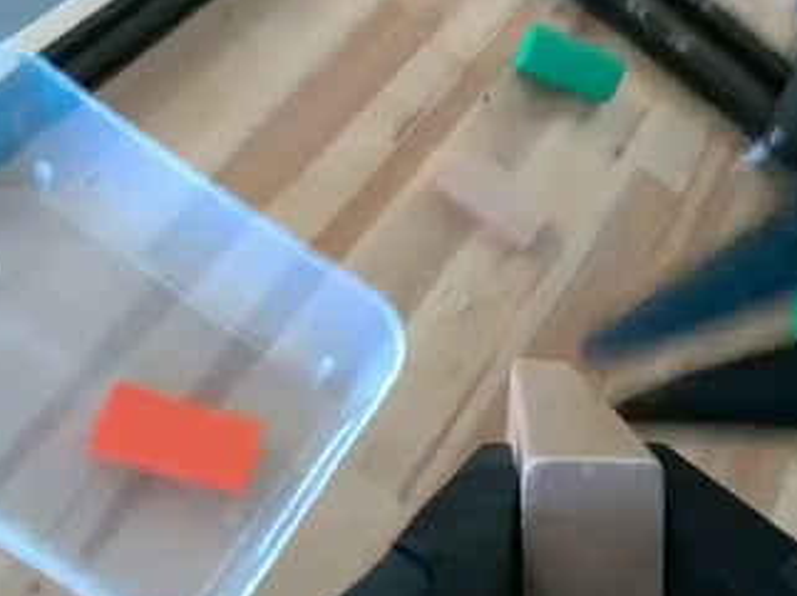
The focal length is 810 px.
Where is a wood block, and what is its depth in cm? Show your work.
Position in the image: (477, 187)
Edge pixels: (447, 162), (537, 233)
Size in the image = √((537 − 447)² + (233 − 162)²) = 115 px
Physical size ≈ 6.3 cm
Depth = focal length × physical size ÷ size in the image = 810 × 6.3 ÷ 115 = 44.4 cm
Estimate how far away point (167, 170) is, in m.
0.376
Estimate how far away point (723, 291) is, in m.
0.141
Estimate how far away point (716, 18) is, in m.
0.555
